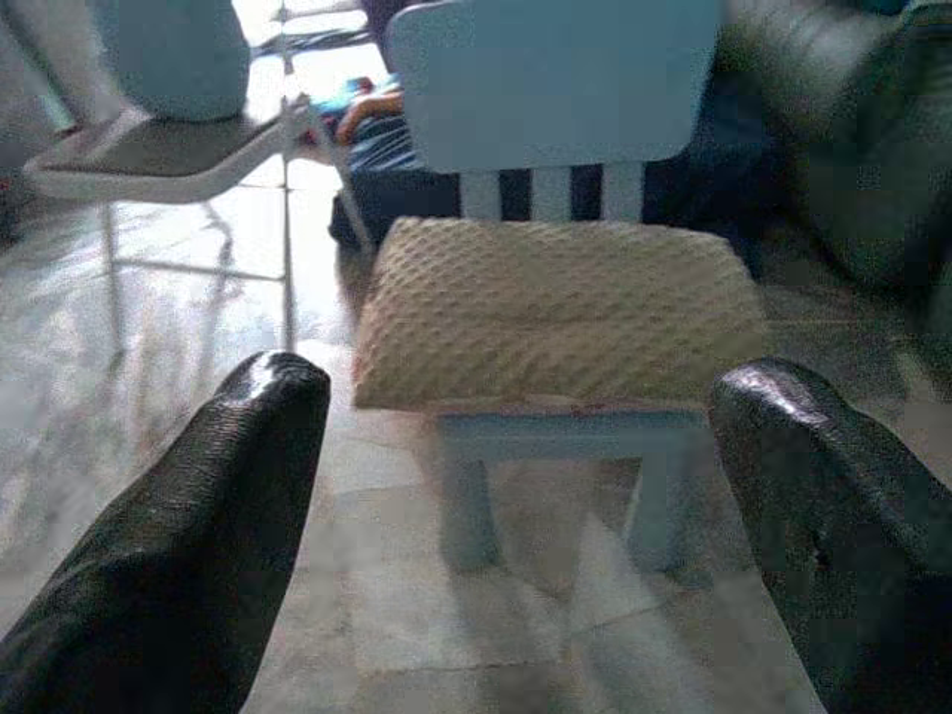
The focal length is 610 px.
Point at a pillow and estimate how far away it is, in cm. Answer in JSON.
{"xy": [176, 52], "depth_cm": 96.8}
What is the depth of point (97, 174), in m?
0.915
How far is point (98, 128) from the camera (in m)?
1.051
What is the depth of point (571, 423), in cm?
64.3
